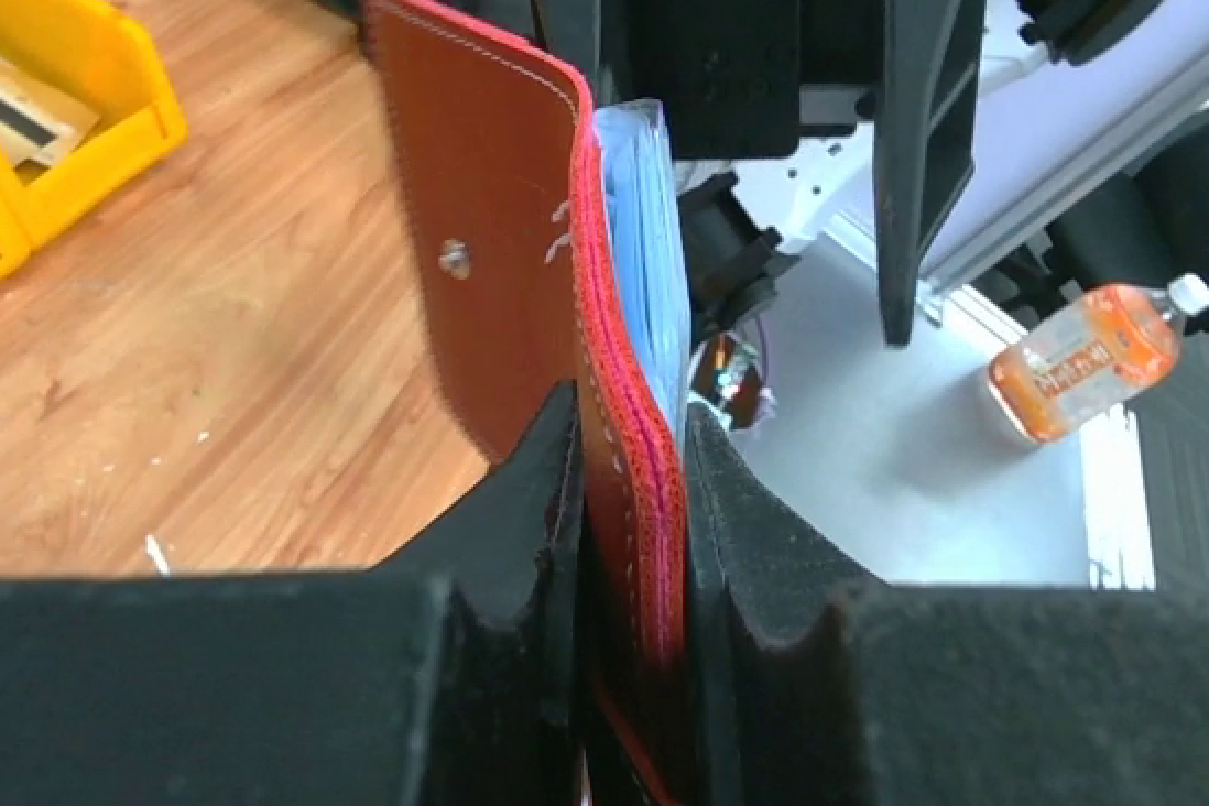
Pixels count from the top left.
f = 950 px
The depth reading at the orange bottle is 829 millimeters.
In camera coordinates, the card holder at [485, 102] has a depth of 152 millimeters.
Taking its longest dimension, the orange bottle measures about 203 millimeters.
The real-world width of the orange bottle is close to 95 millimeters.
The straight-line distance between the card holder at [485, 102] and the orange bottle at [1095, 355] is 801 millimeters.
